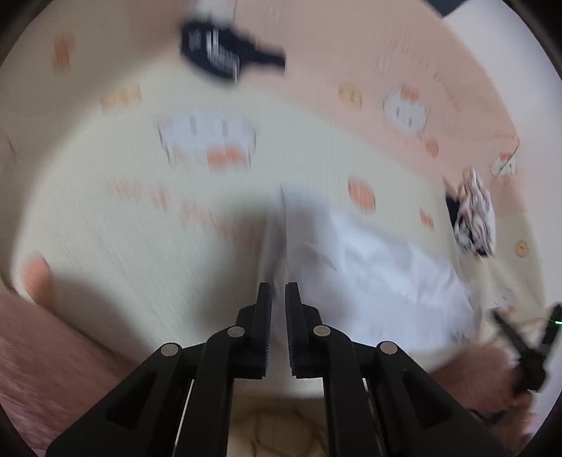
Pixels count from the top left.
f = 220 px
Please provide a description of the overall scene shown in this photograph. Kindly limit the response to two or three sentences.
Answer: A pale, whitish cloth lies partly bunched on a light surface decorated with cartoon-like prints, with the dark jaws of a gripper extending towards it from the bottom of the view. A small bundle with a dark and white pattern rests to the right, and a dark shape is visible near the top. Brownish-pink material appears along the lower edges, and much of the image is somewhat blurred.
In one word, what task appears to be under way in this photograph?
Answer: Folding
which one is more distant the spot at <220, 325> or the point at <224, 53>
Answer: Probably the point at <224, 53>.
